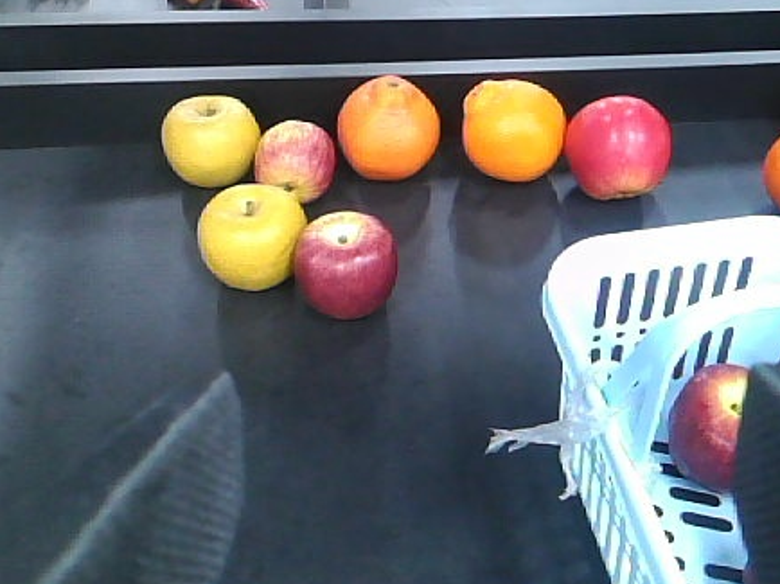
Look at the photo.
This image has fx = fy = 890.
Suppose the image is mirrored so that its left and right trade places. Is the yellow apple then on the right or left side?
right
For someone facing the lens head-on, which arm, left or right, could reach the yellow apple without crossing their body?
right
